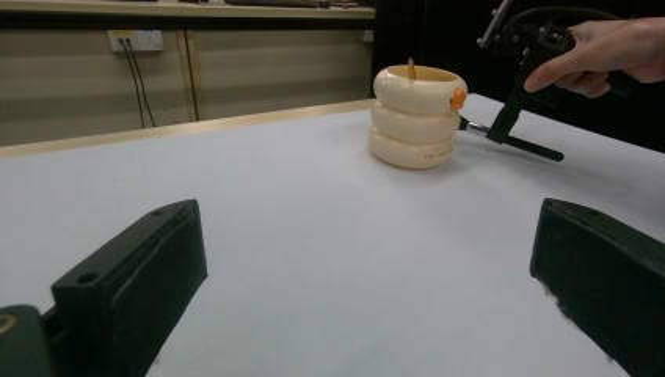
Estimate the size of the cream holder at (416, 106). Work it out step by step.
Actual span ≈ 9.6 cm
Edge pixels: (370, 112), (458, 121)
Apparent span = √((458 − 370)² + (121 − 112)²) = 88 px
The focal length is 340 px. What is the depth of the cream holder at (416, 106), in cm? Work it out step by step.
Distance from the camera = focal length × actual span ÷ apparent span = 340 × 9.6 ÷ 88 = 37.1 cm
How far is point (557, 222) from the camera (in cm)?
8.8
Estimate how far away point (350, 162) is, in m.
0.40
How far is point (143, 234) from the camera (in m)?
0.07
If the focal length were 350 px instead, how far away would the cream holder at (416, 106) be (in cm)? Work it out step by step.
Distance from the camera = focal length × actual span ÷ apparent span = 350 × 9.6 ÷ 88 = 38.2 cm
